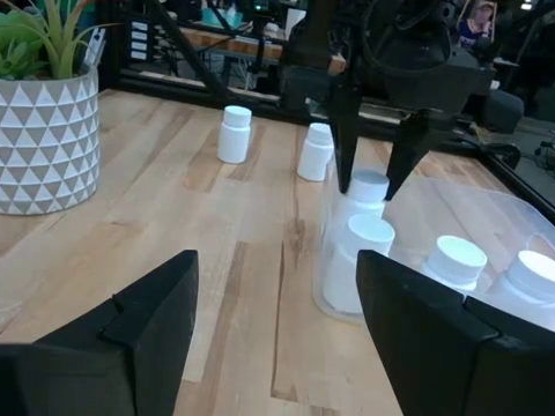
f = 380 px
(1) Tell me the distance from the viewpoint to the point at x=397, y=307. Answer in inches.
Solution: 3.3 inches
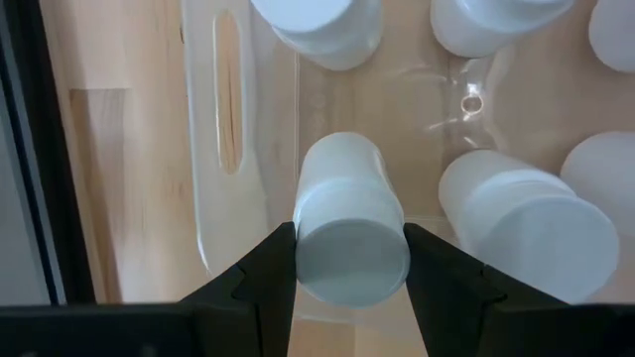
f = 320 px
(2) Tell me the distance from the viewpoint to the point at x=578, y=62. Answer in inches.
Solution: 5.7 inches
